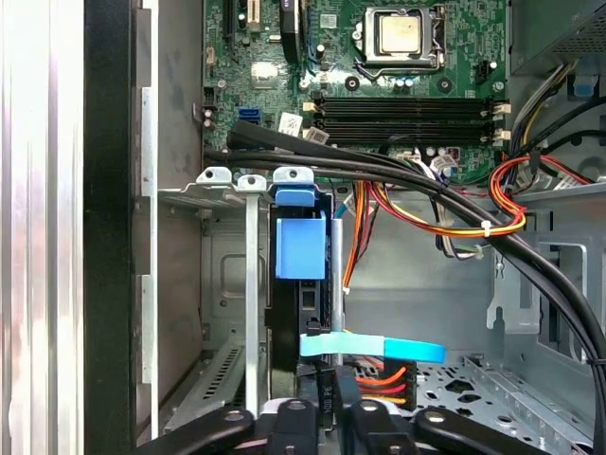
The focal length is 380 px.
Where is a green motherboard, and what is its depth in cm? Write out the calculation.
Location: (247, 73)
Edges: (203, 74), (505, 74)
Size in the image = 505 - 203 = 302 px
Actual size: about 24.7 cm
Depth = focal length * actual size / size in the image = 380 * 24.7 / 302 = 31.1 cm
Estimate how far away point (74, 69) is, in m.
0.321
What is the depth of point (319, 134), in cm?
24.2
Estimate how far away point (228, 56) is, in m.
0.302
